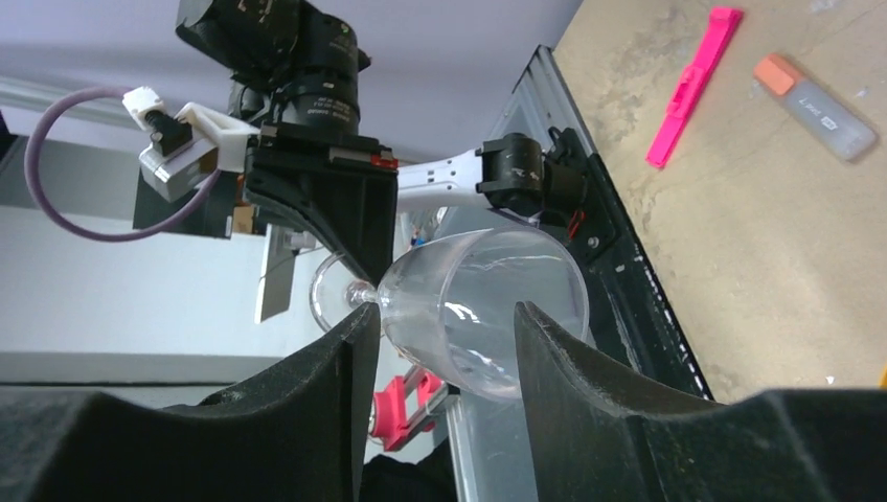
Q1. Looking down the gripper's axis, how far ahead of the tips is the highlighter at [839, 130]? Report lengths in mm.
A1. 198 millimetres

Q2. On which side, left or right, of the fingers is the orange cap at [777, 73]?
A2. right

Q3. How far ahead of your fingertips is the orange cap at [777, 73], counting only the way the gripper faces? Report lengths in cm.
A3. 26.8 centimetres

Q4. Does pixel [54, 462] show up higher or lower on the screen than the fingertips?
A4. lower

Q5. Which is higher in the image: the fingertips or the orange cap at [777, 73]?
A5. the orange cap at [777, 73]

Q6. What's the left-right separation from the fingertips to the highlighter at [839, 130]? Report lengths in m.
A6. right: 0.286 metres

